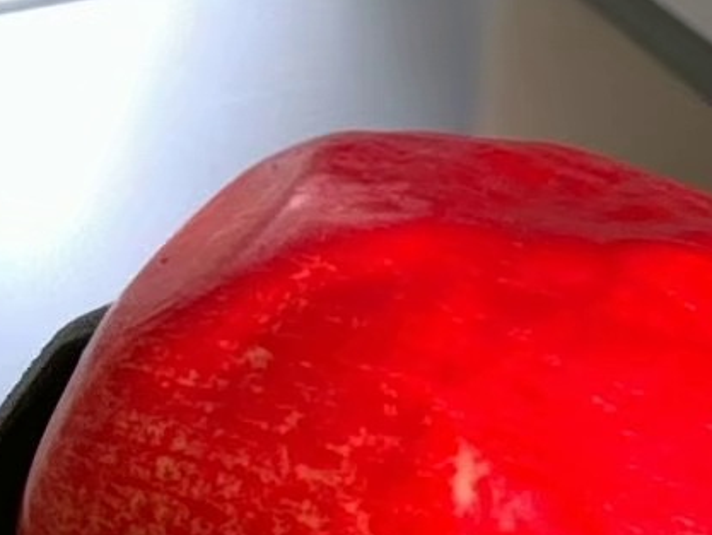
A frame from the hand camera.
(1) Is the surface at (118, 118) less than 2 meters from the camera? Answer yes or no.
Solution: Yes.
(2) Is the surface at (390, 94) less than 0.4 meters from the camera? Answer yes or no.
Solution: No.
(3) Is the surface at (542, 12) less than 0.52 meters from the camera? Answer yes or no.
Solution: No.
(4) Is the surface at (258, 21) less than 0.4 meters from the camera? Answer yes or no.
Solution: No.
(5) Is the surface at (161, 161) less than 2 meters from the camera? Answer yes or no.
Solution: Yes.
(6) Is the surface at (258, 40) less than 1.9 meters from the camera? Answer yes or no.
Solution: Yes.
